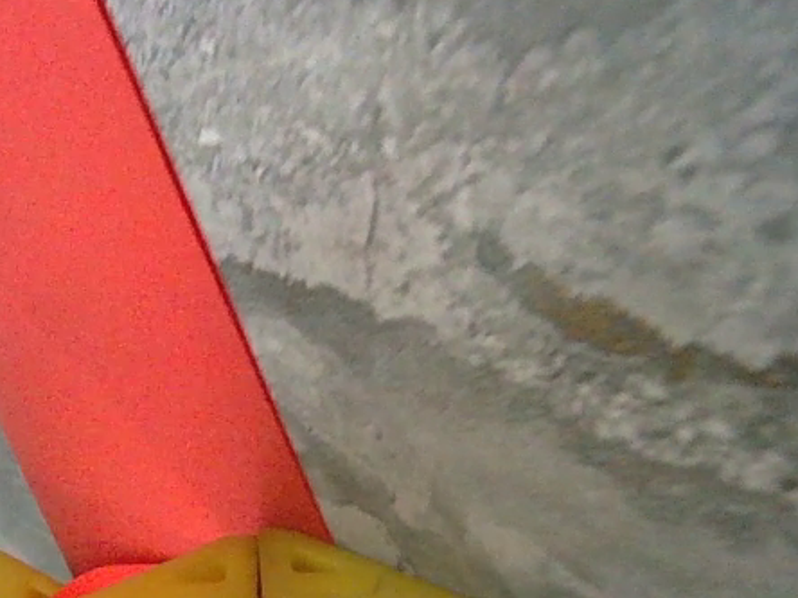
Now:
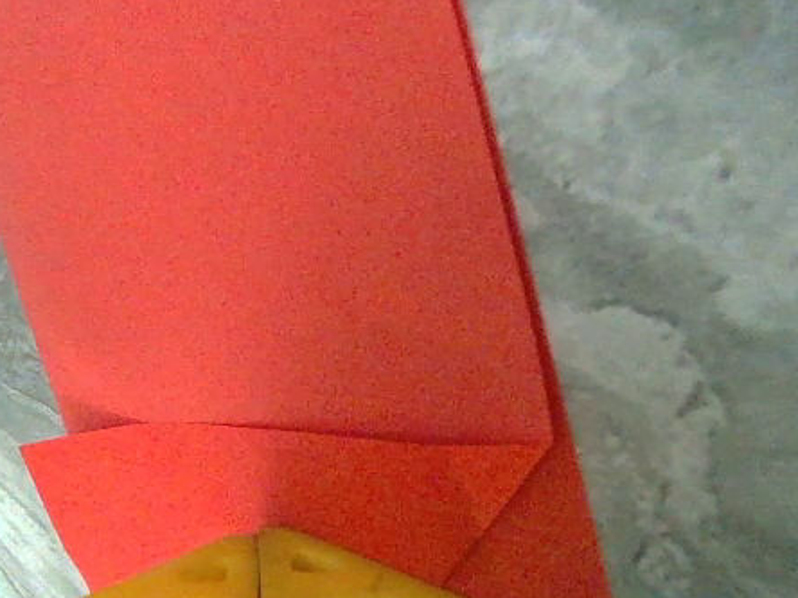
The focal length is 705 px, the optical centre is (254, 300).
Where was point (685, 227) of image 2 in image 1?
[369, 465]
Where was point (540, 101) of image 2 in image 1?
[286, 379]
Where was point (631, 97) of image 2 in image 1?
[327, 387]
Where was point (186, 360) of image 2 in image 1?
[128, 508]
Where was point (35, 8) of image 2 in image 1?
out of view
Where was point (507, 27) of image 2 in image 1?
[261, 333]
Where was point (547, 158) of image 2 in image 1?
[297, 413]
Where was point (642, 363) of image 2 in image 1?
[371, 542]
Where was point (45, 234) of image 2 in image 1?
[21, 403]
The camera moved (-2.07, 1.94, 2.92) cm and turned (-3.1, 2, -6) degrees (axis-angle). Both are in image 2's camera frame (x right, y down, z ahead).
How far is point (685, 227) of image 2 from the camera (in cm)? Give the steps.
Match in image 1: (369, 465)
Lens distortion: small
Without the rotation = (369, 465) rotated by (3.1, -2, 6) degrees = (327, 434)
Disparity in x = 327 − 685 = -358 px
Pixels from centre = 327 − 254 = 73 px
Depth = (focal length × move right − pixels from centre × move ahead) ÷ disparity = (705 × (-2.07) − 73 × 2.92) ÷ (-358) = (-1459.35 − 213.16) ÷ (-358) = -1672.51 ÷ (-358) = 4.7 cm
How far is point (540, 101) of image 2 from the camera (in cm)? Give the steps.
Match in image 1: (286, 379)
Lens distortion: small
Without the rotation = (286, 379) rotated by (3.1, -2, 6) degrees = (255, 342)
Disparity in x = 255 − 540 = -285 px
Pixels from centre = 255 − 254 = 1 px
Depth = (focal length × move right − pixels from centre × move ahead) ÷ disparity = (705 × (-2.07) − 1 × 2.92) ÷ (-285) = (-1459.35 − 2.92) ÷ (-285) = -1462.27 ÷ (-285) = 5.1 cm
